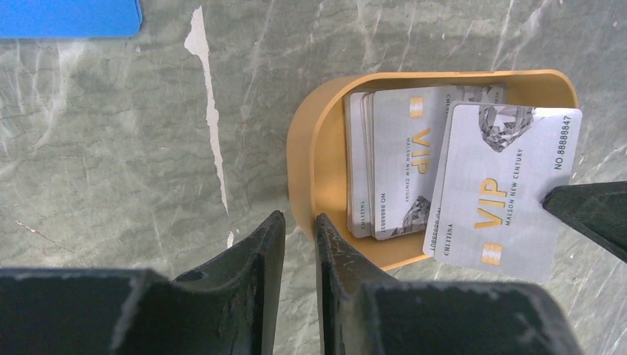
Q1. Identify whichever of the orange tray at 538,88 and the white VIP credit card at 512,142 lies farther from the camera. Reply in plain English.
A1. Comparing how far the orange tray at 538,88 and the white VIP credit card at 512,142 are from the camera, the farther is the orange tray.

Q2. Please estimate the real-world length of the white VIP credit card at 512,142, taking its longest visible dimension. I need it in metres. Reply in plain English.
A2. Along its longest axis, the white VIP credit card at 512,142 measures 0.08 m.

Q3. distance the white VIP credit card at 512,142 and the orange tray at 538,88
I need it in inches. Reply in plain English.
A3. The direct distance between the white VIP credit card at 512,142 and the orange tray at 538,88 works out to 3 in.

